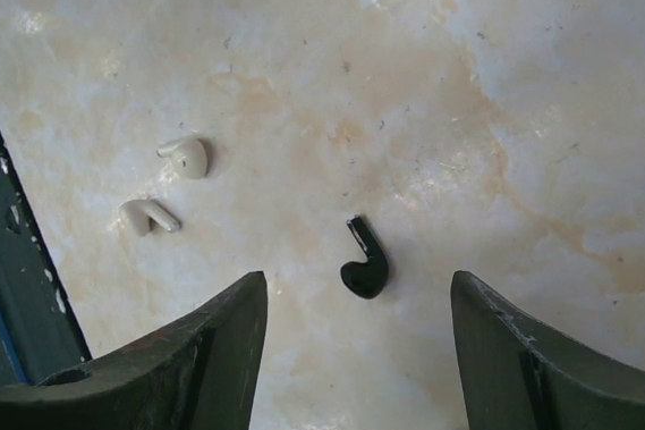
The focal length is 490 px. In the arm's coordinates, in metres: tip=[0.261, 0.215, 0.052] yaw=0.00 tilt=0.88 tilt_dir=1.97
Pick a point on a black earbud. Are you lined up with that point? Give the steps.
Black earbud: at (363, 273)
Where the gripper would land, going straight down: (406, 260)
Offset right in the image ≈ -0.014 m
Offset up in the image ≈ -0.005 m
Image right, in the arm's axes = (cos(yaw), sin(yaw)) = (cos(0.00), sin(0.00)) = (1.000, 0.000)
Image up, in the arm's axes = (-sin(yaw), cos(yaw)) = (0.000, 1.000)
Move = offset right × image right + offset up × image up = -0.014 × (1.000, 0.000) + (-0.005) × (0.000, 1.000) = (-0.014, -0.005) m
Goal = tip + move = (0.261, 0.215) + (-0.014, -0.005) = (0.247, 0.210) m
Length of the move = √((-0.014)² + (-0.005)²) = 0.015 m
Lined up (within 0.02 m)? 0.015 < 0.02, so yes
